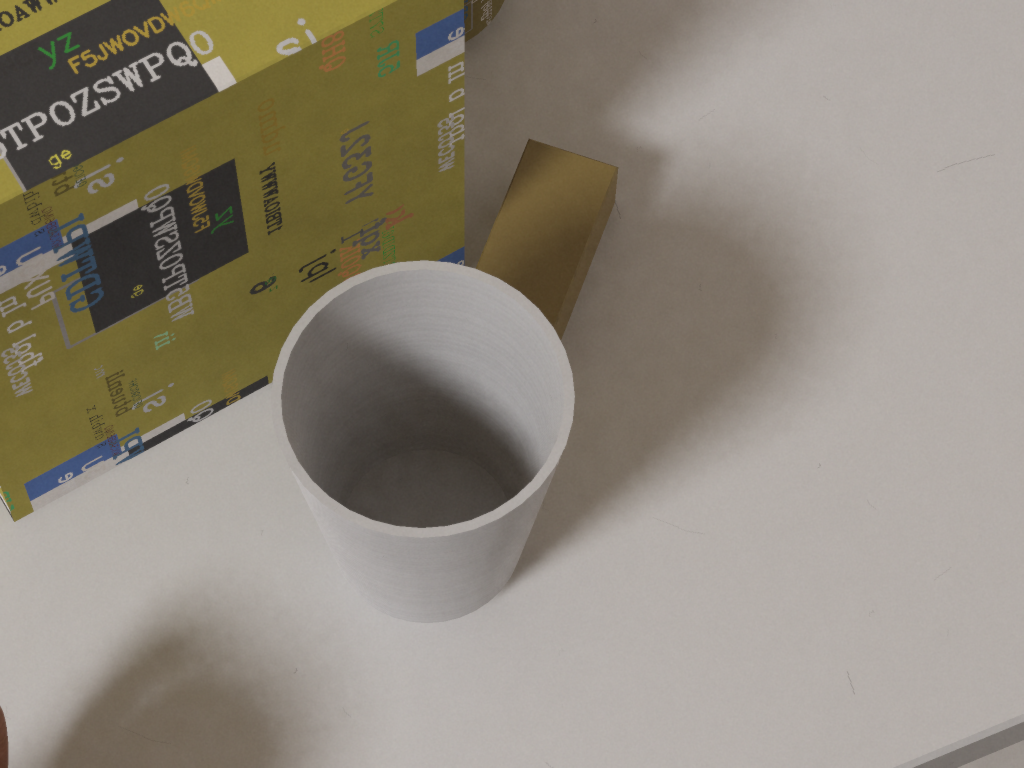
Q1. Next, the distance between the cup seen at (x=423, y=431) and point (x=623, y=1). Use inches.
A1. I get 7 in.

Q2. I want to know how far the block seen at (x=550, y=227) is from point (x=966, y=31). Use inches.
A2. Roughly 7 in in a straight line.

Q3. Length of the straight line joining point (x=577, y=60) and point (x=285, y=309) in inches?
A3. Roughly 6 in.

